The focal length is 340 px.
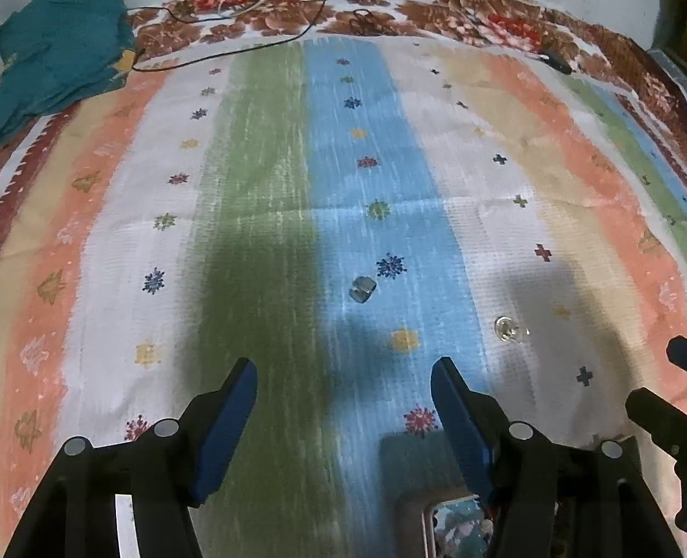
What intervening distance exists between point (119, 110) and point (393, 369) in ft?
1.620

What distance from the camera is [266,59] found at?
16.57 inches

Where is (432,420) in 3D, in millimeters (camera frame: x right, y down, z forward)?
(57, 91, 197)

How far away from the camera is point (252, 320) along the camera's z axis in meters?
0.225

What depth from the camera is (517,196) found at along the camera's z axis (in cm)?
29.1

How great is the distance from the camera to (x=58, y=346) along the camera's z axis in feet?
0.655

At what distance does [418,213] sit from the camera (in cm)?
27.8

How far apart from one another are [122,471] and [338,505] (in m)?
0.146

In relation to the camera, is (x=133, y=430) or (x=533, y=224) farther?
(x=533, y=224)

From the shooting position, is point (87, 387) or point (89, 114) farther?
point (89, 114)

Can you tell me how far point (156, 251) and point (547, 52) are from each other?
838 millimetres

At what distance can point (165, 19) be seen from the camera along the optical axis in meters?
0.501

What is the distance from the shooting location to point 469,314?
234mm

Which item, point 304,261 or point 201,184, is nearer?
point 304,261

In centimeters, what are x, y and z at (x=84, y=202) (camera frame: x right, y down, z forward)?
(-27.8, -8.3, 27.5)

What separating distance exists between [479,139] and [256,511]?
1.314ft

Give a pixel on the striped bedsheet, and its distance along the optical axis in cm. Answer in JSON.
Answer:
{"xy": [283, 167], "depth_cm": 30.2}

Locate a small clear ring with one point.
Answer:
(508, 328)

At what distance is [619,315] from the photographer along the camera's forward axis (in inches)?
9.18
